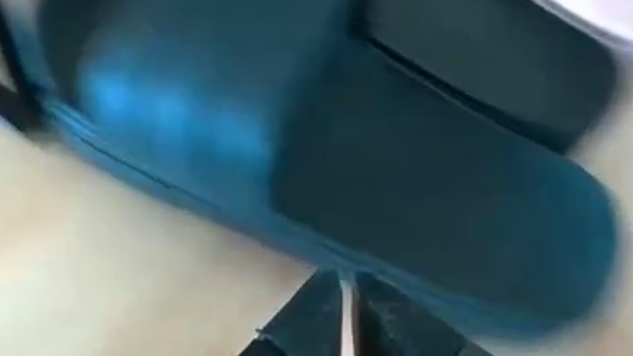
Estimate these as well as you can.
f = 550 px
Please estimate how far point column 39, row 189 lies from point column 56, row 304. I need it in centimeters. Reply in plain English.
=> As the crow flies, point column 39, row 189 to point column 56, row 304 is 4.6 cm.
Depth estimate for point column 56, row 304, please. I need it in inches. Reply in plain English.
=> From the lens, point column 56, row 304 is about 7.4 in away.
